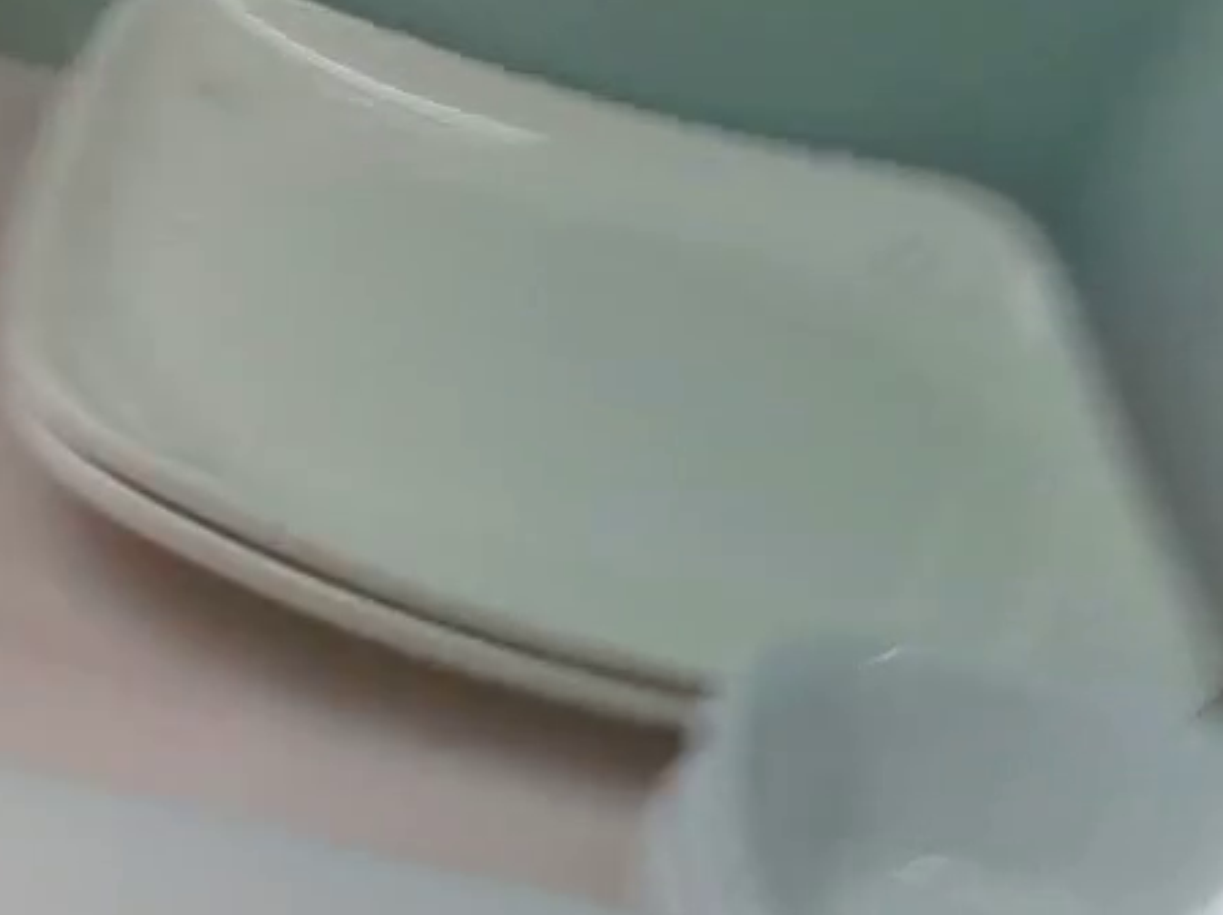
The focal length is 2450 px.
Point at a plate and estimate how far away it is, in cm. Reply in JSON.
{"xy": [625, 379], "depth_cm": 50.9}
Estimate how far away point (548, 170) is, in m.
0.573
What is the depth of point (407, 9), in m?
0.587
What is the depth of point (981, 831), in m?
0.371
